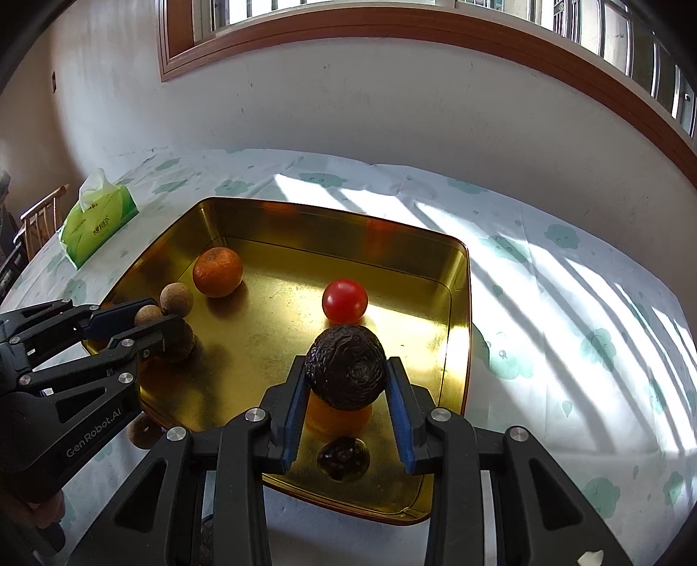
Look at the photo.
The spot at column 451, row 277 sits 20 centimeters from the camera.
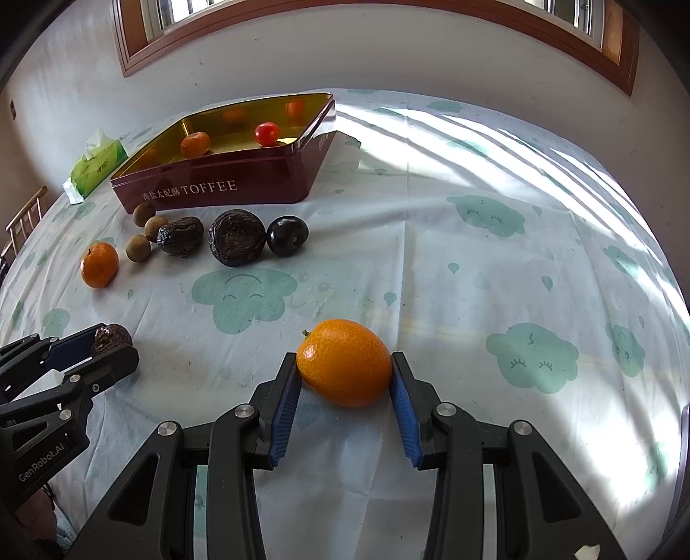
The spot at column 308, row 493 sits 9 centimeters from the camera.
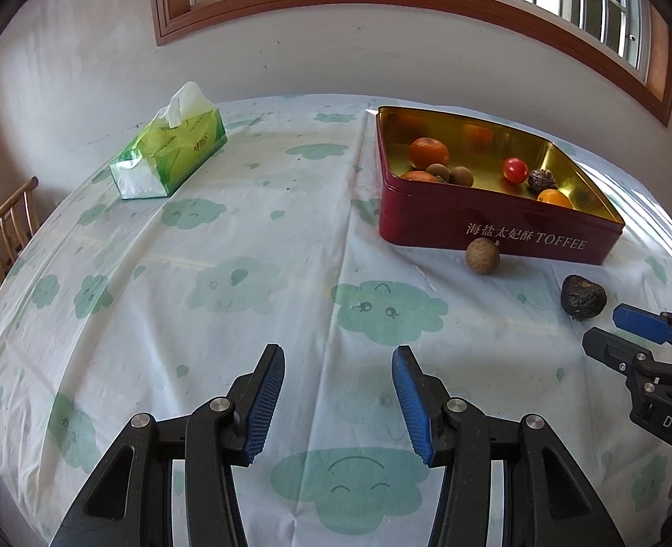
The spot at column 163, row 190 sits 24 centimeters from the camera.
